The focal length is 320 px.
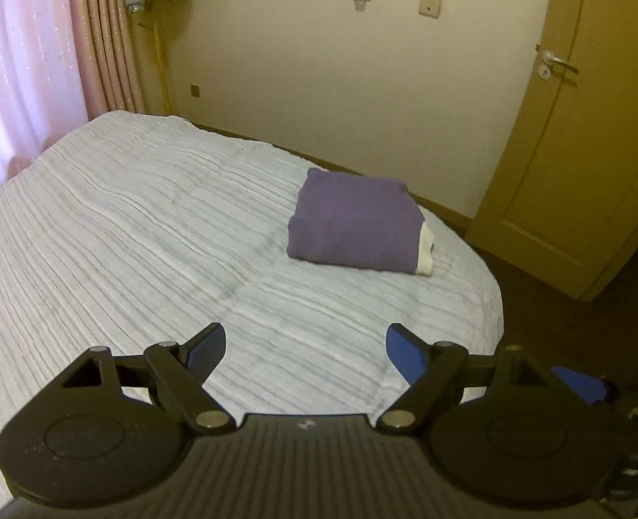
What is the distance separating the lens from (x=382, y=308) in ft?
1.821

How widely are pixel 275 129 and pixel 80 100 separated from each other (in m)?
1.239

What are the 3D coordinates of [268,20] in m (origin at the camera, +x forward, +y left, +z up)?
(1.332, 0.259, 1.289)

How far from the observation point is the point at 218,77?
1.757m

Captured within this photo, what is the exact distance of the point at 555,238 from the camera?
135.7 cm

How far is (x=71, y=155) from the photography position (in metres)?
0.821

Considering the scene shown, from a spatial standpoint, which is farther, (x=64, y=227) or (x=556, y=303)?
(x=556, y=303)

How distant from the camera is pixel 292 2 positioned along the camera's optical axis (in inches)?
47.44

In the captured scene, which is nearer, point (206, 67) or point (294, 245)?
point (294, 245)

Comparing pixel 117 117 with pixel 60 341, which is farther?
pixel 117 117

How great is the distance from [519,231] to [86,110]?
7.868ft

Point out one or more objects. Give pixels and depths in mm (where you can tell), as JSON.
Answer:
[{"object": "white ribbed bedspread", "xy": [141, 243], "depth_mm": 629}, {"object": "cream wall", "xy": [334, 85], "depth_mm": 1525}, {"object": "cream band", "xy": [426, 251]}, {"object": "pink curtains", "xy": [35, 73]}, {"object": "yellow-brown door", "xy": [568, 149], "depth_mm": 1027}]

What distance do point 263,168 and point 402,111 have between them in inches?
40.66

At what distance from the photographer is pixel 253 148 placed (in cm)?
86.1

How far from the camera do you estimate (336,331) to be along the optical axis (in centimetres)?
52.7

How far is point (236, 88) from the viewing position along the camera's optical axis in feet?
5.839

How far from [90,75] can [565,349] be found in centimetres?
286.7

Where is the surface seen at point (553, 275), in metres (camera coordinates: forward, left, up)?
(1.498, -1.395, -0.110)
